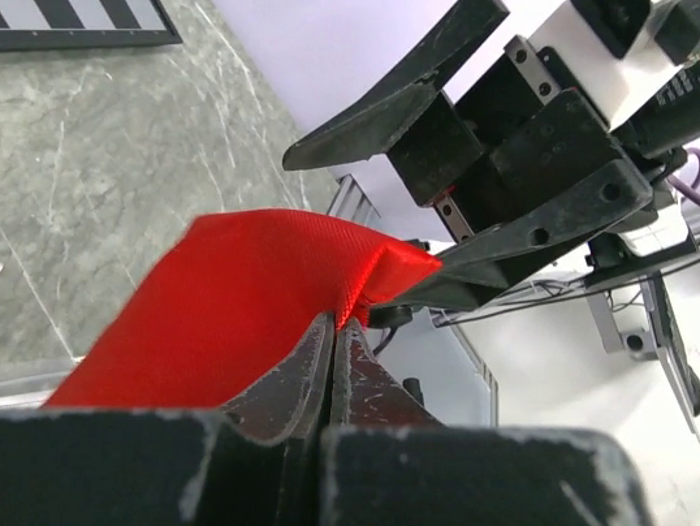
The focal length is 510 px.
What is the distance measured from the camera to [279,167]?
0.66 m

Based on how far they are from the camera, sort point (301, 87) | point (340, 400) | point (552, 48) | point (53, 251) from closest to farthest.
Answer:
point (340, 400) < point (552, 48) < point (53, 251) < point (301, 87)

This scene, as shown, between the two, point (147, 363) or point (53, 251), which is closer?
point (147, 363)

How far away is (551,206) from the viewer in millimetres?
210

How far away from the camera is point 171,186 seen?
19.27 inches

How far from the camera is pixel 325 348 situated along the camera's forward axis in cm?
11.3

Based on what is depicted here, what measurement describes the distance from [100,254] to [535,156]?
0.33 meters

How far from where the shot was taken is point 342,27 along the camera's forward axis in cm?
68.0

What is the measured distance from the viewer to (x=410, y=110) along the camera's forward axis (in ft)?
0.83

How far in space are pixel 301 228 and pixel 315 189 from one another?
537 millimetres

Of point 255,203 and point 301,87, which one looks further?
point 301,87

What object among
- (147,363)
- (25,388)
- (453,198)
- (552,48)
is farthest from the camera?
(25,388)

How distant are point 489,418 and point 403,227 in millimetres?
416

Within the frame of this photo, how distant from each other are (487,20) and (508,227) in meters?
0.09

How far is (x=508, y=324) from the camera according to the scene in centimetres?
99.6

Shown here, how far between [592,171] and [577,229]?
3.0 centimetres

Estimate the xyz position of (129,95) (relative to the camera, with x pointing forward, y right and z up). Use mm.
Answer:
(486, -209, 159)

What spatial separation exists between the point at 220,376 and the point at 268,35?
0.65 meters

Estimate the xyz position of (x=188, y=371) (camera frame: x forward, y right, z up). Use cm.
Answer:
(16.7, -5.3, -3.6)

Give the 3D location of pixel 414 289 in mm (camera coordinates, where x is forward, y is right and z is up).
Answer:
(215, 27, -11)

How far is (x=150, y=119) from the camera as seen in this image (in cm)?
49.8

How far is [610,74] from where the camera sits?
0.21 meters

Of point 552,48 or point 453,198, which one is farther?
point 453,198
